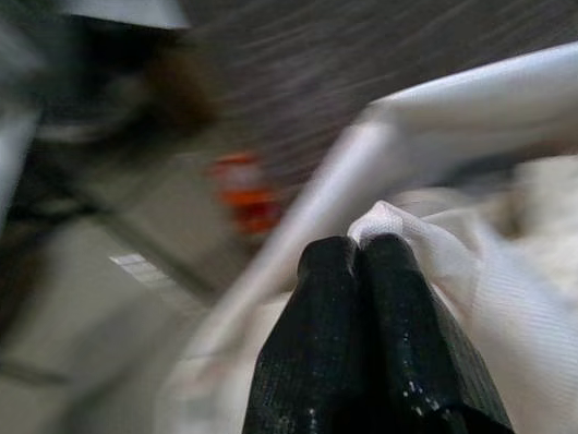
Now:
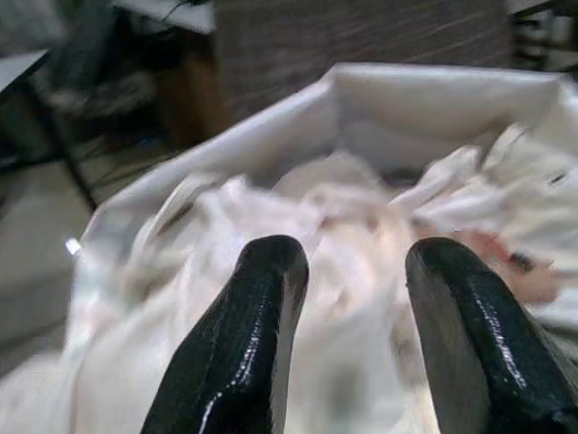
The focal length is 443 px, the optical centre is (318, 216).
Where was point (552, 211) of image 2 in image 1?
out of view
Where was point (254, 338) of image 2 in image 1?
on the gripper
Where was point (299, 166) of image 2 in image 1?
hidden
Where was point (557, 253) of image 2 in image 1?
out of view
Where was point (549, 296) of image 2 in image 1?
out of view
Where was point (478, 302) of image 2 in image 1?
on the gripper
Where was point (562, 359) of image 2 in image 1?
on the gripper
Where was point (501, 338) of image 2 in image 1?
on the gripper
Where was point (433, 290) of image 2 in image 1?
on the gripper
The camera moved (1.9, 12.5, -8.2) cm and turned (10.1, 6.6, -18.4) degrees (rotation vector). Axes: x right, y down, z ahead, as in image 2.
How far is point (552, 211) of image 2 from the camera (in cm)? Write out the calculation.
Match in image 1: out of view, so can't triangulate
Depth by eye ~ 32.1 cm
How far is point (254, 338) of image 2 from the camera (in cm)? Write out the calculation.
Match in image 1: it moves with the camera, so can't triangulate
Depth by eye ~ 6.5 cm
